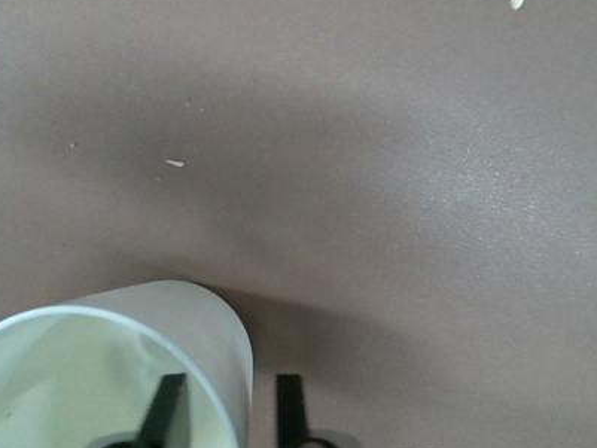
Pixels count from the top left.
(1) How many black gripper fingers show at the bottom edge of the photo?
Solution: Two
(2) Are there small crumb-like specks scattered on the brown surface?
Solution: Yes, a few small pale specks are scattered on it.
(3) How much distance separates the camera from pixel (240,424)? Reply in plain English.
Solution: It's 0.138 m away.
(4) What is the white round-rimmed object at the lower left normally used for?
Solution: Holding drinks
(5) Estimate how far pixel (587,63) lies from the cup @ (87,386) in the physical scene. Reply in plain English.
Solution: It comes to 0.197 m.
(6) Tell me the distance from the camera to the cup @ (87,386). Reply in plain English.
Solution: It's 0.191 m away.
